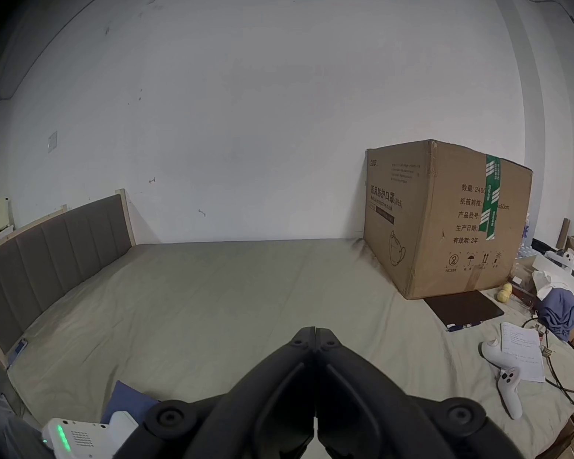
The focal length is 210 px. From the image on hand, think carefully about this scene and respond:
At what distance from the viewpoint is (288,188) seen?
1103mm

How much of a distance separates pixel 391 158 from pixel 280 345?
735 millimetres

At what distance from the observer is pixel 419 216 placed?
52.2cm

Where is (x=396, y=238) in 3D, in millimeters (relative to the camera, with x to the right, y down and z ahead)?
(392, 29, 687)

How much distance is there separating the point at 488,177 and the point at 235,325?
0.873 m

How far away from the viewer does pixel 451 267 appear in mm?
526

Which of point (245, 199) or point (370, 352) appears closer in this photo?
point (370, 352)

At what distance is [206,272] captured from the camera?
827mm

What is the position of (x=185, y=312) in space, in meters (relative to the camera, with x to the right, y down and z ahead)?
(-0.319, 0.248, 0.574)

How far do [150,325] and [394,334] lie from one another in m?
0.688

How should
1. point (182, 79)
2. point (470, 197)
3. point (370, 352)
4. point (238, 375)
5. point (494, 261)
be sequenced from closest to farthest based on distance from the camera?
point (238, 375) → point (370, 352) → point (470, 197) → point (494, 261) → point (182, 79)

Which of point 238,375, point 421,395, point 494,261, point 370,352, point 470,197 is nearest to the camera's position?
point 421,395

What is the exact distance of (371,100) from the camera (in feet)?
3.034

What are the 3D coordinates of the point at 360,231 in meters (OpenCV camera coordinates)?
(0.415, 0.007, 1.148)

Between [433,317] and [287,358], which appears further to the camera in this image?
[433,317]

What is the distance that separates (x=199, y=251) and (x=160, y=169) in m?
0.561

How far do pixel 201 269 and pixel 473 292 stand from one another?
1.094 m

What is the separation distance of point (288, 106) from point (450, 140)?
96.8 centimetres

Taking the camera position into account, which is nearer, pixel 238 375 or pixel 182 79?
pixel 238 375

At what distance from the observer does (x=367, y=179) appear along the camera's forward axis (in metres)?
1.045

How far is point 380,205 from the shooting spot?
864mm

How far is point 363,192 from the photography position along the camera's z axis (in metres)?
1.083

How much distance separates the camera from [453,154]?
0.430 metres
